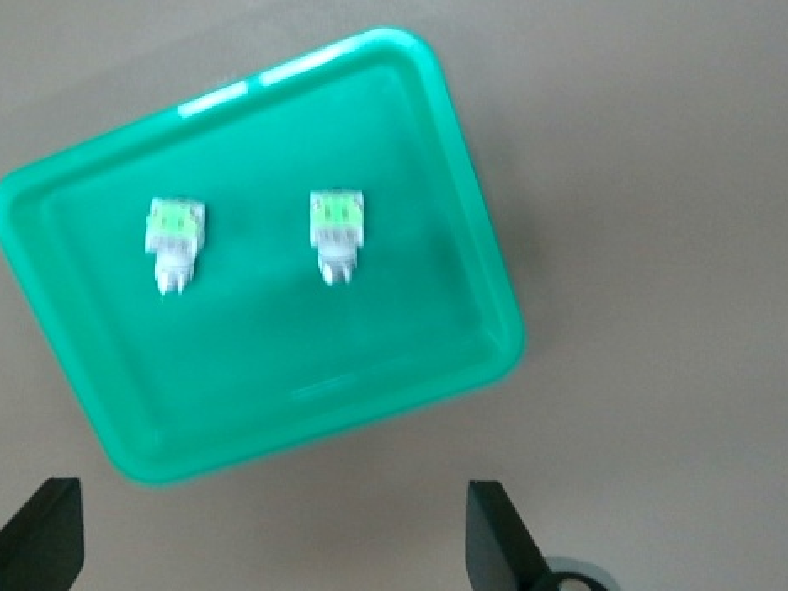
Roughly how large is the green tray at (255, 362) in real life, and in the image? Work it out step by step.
True size: about 33.1 cm
Edges: (45, 334), (478, 190)
Size in the image = sqrt((478 - 45)^2 + (334 - 190)^2) = 456 px
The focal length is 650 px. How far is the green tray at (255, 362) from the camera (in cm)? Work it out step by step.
Depth = focal length * true size / size in the image = 650 * 33.1 / 456 = 47.2 cm
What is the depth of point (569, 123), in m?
0.454
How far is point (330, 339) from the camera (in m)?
0.503
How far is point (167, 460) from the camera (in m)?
0.516
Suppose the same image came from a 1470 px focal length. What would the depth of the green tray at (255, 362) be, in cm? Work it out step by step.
Depth = focal length * true size / size in the image = 1470 * 33.1 / 456 = 106.7 cm
